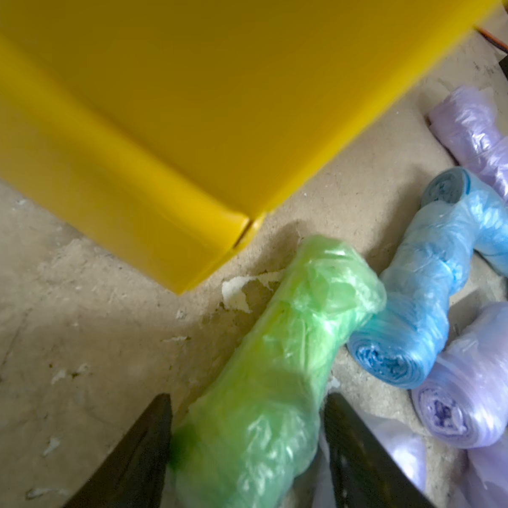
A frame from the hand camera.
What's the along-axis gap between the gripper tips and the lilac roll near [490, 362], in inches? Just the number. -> 1.7
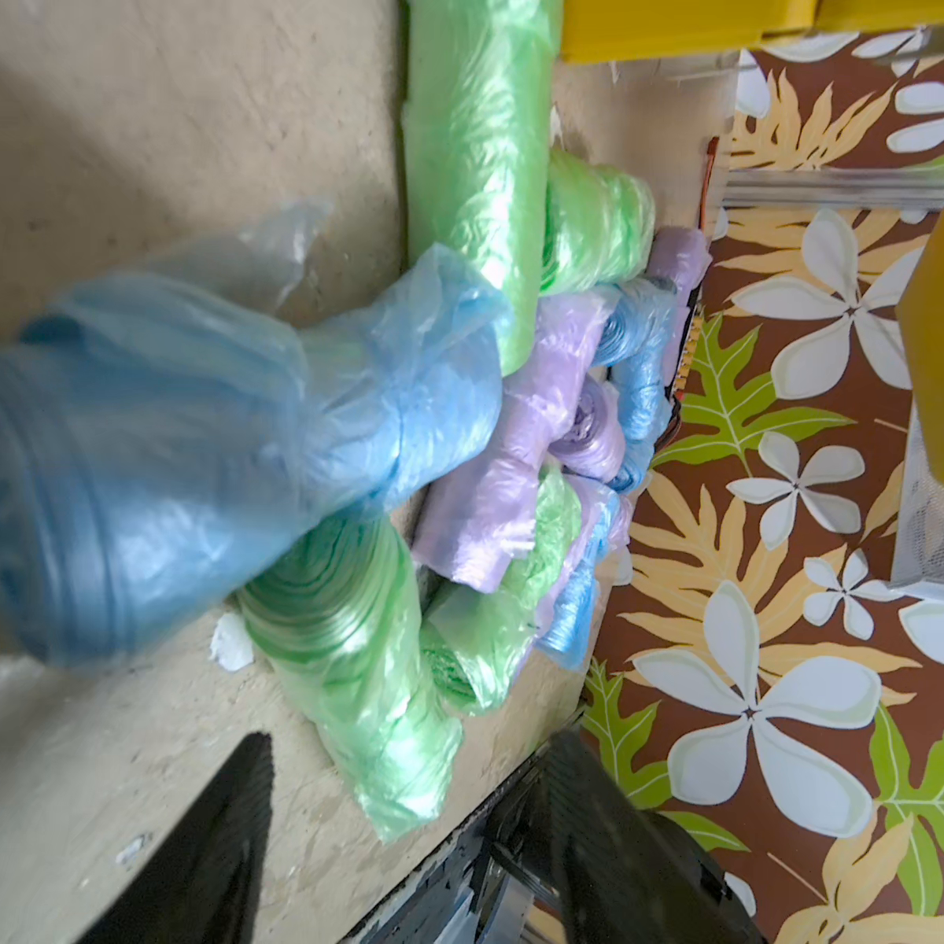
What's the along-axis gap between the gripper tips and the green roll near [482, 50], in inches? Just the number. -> 2.8
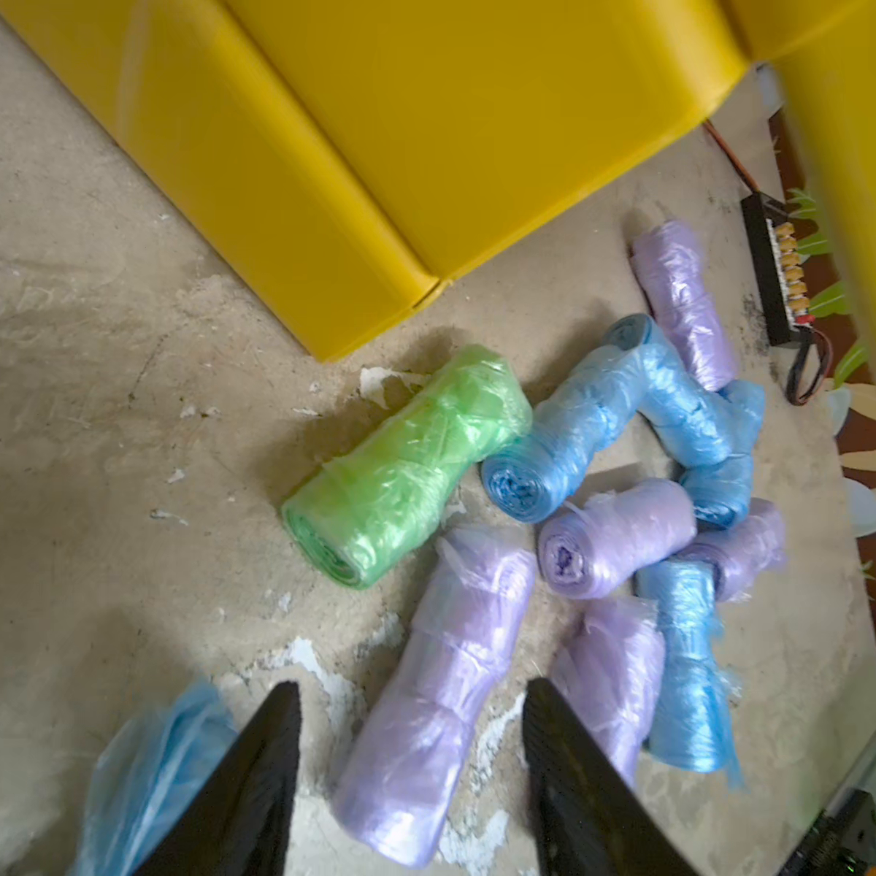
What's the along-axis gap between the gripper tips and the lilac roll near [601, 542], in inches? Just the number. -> 4.5
